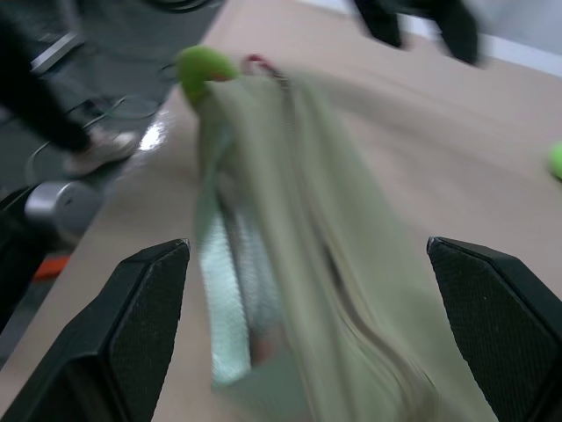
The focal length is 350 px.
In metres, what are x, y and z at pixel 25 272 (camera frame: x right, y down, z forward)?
(-0.272, 0.068, 0.370)

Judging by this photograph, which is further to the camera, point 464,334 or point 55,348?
point 464,334

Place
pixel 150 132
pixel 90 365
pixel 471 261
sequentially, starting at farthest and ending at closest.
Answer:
pixel 150 132, pixel 471 261, pixel 90 365

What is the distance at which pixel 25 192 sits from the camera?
0.401 m

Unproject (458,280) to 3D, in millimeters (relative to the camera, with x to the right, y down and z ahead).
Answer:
(46, 18, 87)

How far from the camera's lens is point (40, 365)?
0.057 meters

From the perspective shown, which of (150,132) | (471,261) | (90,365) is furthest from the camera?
(150,132)

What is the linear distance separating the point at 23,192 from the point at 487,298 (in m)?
0.474

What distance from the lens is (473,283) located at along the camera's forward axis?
0.081 metres

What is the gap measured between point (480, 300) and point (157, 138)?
0.353 m

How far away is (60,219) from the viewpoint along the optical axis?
0.389m

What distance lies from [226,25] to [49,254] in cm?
41.1

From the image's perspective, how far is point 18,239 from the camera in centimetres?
37.5

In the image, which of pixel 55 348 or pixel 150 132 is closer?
pixel 55 348

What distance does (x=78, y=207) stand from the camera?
409 millimetres

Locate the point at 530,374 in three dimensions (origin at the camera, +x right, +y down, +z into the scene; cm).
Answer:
(4.7, 3.0, 6.3)

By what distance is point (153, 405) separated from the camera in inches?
2.88

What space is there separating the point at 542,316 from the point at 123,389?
0.076m

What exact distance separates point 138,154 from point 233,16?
0.341m

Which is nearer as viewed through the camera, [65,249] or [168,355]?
[168,355]

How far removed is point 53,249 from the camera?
0.400 m

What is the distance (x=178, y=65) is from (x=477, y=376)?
0.798 ft

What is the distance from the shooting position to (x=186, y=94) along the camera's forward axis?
248mm
